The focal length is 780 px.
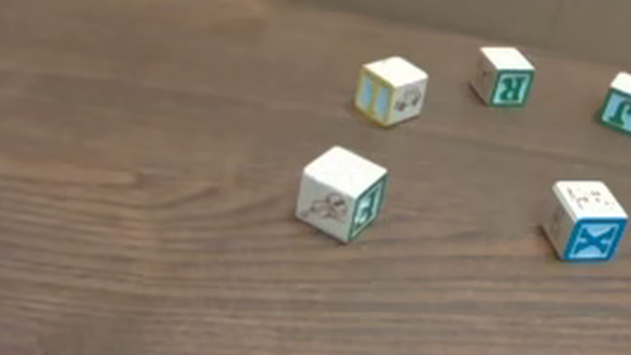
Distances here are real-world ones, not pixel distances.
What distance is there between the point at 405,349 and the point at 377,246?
65 millimetres

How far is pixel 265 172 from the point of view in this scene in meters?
0.42

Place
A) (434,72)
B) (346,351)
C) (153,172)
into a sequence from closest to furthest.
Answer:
1. (346,351)
2. (153,172)
3. (434,72)

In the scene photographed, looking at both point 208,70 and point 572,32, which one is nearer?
point 208,70

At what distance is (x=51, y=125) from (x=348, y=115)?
0.16m

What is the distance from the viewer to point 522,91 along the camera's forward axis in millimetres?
511

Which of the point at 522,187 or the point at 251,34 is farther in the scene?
the point at 251,34

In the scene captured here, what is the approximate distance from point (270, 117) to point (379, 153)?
6.8cm

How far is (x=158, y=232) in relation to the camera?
368 millimetres

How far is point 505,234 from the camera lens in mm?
398

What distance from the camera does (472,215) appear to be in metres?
0.41

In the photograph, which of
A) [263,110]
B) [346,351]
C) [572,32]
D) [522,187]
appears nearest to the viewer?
[346,351]

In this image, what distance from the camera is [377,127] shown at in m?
0.47

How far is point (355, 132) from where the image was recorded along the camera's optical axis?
461mm

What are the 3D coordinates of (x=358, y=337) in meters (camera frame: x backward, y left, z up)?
(-0.328, -0.019, -0.066)

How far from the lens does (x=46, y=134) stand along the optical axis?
42.0cm

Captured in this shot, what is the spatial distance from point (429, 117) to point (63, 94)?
213 mm

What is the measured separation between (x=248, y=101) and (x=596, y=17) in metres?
0.30

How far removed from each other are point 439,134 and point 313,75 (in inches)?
3.78

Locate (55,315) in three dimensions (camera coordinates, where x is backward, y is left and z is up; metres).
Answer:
(-0.322, 0.098, -0.053)

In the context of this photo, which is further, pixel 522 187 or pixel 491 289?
pixel 522 187

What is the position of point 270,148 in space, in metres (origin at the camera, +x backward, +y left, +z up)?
(-0.435, 0.023, 0.016)

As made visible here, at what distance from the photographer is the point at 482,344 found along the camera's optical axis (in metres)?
0.33
